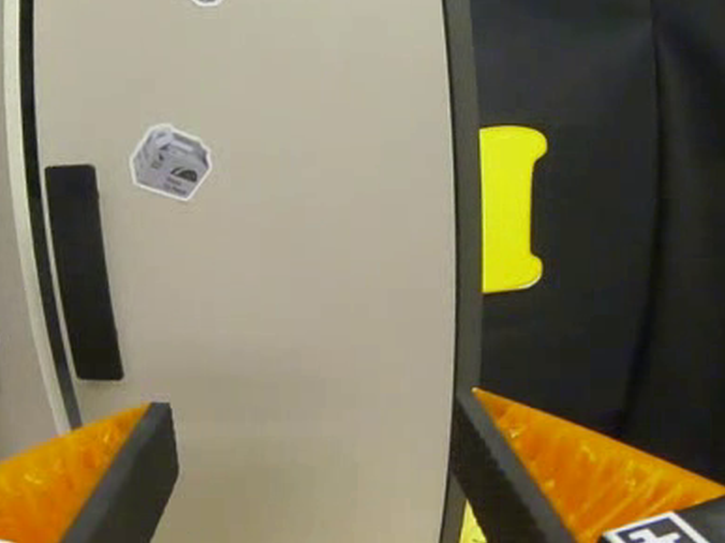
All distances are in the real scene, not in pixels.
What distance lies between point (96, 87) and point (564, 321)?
3.347 feet

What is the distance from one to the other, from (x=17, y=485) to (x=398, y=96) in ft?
0.980

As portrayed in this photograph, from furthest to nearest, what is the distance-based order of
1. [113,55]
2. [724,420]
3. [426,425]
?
[724,420]
[426,425]
[113,55]

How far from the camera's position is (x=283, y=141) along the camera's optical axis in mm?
329

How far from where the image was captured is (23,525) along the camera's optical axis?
9.1cm

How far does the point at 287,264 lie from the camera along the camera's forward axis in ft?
1.152

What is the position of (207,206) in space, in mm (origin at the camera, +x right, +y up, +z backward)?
(-88, 40, -333)

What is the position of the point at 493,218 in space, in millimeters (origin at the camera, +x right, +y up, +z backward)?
(230, 99, -1034)

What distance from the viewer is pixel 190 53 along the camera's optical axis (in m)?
0.305

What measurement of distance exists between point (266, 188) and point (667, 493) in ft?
0.925

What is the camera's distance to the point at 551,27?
3.176ft

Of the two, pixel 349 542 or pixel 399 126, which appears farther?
pixel 349 542

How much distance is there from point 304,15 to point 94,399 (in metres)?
0.303

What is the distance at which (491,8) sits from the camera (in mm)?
933

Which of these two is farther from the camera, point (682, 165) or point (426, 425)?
point (682, 165)

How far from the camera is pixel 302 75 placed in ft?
1.049

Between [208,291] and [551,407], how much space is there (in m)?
1.015

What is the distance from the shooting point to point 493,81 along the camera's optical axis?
38.16 inches

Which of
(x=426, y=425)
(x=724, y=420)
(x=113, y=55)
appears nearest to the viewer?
(x=113, y=55)

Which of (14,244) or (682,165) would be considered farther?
(682,165)

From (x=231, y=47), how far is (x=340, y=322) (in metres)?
0.196

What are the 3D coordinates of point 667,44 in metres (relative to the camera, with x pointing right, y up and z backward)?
(0.621, 0.465, -1.002)

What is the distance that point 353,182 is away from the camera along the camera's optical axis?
1.126 ft
